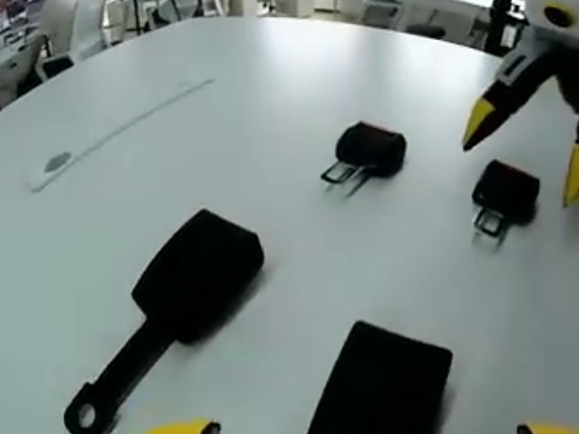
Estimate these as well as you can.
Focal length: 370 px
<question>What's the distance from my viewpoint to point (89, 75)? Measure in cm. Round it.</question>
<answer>about 67 cm</answer>
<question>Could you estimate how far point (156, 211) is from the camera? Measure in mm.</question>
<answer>about 282 mm</answer>
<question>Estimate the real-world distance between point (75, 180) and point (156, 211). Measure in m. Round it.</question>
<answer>about 0.14 m</answer>
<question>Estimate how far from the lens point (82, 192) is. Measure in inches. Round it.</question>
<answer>about 13 in</answer>
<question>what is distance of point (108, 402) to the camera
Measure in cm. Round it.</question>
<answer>about 16 cm</answer>
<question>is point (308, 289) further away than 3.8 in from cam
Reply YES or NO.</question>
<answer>YES</answer>
